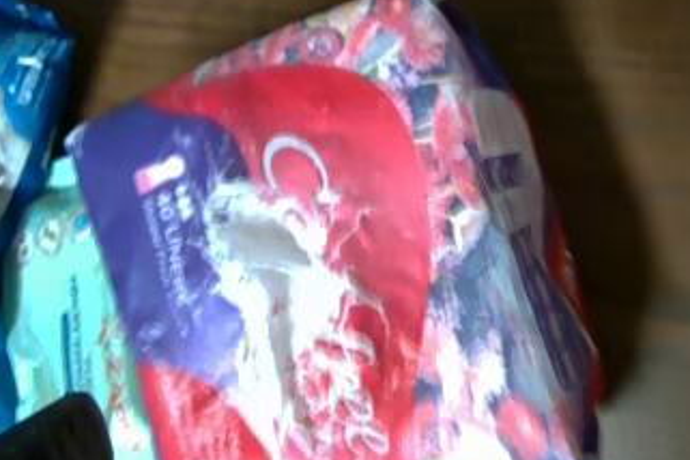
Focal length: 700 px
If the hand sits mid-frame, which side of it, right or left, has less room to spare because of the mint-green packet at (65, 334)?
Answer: Left.
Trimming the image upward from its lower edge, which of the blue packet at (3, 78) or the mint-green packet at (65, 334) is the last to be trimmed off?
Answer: The blue packet.
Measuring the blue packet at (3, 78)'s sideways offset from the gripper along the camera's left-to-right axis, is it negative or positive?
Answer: Negative.
